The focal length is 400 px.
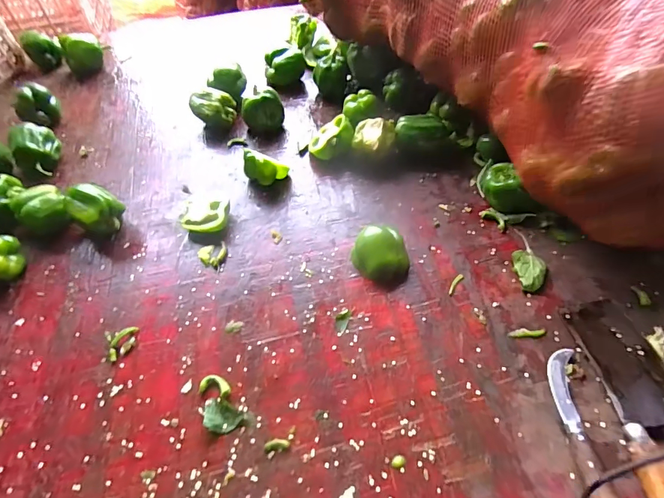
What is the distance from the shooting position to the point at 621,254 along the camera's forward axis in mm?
593

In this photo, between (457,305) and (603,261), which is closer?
(457,305)

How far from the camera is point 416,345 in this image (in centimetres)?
50.7

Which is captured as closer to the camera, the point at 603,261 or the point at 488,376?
the point at 488,376

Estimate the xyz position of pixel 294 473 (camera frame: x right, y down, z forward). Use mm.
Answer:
(-40, 238, 427)

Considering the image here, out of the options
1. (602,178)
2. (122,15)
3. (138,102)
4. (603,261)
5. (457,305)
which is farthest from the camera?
(122,15)

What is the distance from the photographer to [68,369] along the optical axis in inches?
19.95

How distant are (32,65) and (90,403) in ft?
2.845

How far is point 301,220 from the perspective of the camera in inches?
24.95

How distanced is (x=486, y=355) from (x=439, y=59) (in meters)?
0.428

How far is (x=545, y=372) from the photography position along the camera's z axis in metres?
0.485

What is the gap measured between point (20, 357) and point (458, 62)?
2.356 ft

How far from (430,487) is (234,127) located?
64.7 centimetres

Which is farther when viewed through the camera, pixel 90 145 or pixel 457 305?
pixel 90 145

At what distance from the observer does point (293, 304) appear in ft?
1.791

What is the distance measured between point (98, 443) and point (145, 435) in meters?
0.054

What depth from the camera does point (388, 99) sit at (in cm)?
79.2

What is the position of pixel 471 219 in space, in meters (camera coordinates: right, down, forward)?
(0.212, -0.045, 0.628)

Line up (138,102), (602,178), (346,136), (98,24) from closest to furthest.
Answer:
(602,178) → (346,136) → (138,102) → (98,24)

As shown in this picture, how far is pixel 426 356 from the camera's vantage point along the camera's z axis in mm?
499

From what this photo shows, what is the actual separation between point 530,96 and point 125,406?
2.014 feet

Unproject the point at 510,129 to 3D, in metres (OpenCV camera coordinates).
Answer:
(0.235, -0.158, 0.545)

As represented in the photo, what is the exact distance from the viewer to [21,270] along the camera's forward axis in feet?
1.918
